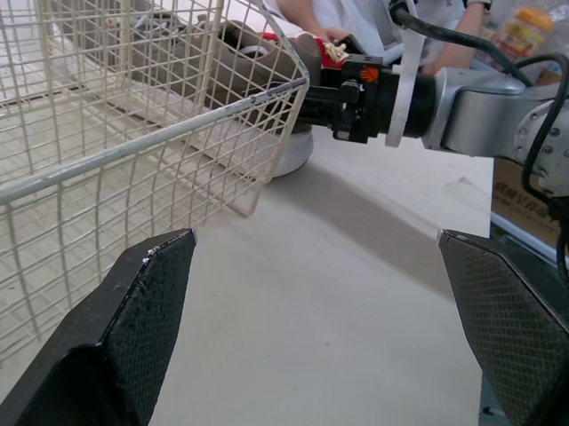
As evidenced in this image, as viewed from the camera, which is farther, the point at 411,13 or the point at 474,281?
the point at 411,13

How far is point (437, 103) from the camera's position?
24.5 cm

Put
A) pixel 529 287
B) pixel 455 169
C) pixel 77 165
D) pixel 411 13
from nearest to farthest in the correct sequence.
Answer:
pixel 529 287
pixel 77 165
pixel 411 13
pixel 455 169

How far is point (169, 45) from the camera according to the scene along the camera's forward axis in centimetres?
23.2

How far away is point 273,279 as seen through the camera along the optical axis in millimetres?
224

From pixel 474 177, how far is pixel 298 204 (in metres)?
0.28

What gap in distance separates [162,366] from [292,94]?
0.537 ft

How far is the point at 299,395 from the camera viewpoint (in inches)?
6.94

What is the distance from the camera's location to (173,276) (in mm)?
82

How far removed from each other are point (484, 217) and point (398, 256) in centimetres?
15.9

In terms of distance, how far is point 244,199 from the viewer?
0.865 ft

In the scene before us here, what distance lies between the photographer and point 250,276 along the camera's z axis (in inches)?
8.63

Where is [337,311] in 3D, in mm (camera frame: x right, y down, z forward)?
(33, 64, 222)

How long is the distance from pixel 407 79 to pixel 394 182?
141mm

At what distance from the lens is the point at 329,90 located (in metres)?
0.24

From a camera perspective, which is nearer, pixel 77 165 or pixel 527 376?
pixel 527 376

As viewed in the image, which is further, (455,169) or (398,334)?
(455,169)

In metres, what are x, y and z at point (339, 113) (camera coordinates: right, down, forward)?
(0.038, -0.069, 0.248)

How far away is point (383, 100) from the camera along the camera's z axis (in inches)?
9.73

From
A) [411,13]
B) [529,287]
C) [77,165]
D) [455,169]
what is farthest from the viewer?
[455,169]

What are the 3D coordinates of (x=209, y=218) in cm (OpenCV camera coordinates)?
(-5.3, 0.5, 24.2)

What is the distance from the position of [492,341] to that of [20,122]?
29.1 centimetres

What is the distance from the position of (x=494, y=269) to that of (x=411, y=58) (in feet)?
0.66
